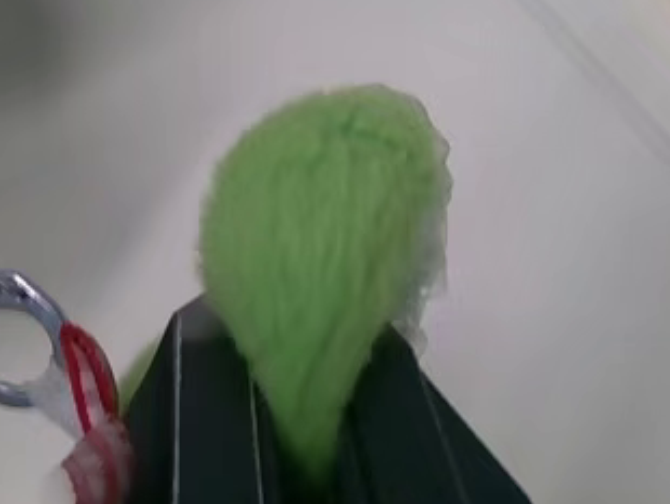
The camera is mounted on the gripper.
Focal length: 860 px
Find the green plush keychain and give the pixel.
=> (x=327, y=271)
